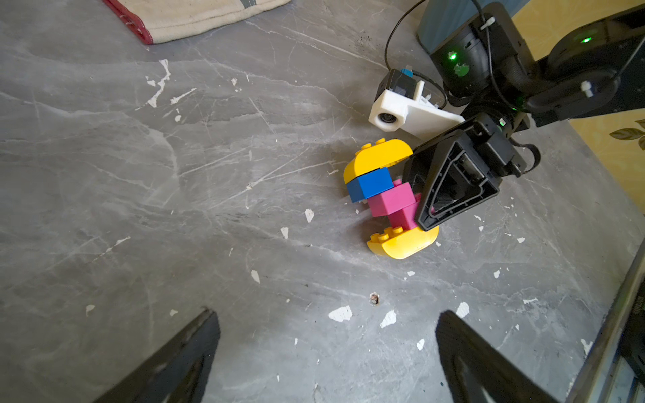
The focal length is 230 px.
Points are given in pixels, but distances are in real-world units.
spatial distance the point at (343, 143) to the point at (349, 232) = 10.5 cm
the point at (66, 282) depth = 15.3 cm
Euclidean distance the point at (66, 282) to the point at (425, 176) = 30.8 cm
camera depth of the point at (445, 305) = 23.7 cm
